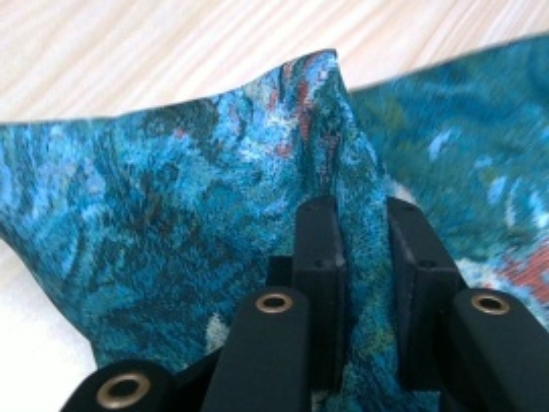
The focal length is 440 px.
Query: cloth visible? Yes or no?
Result: Yes.
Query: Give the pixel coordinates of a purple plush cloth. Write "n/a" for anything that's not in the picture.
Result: n/a
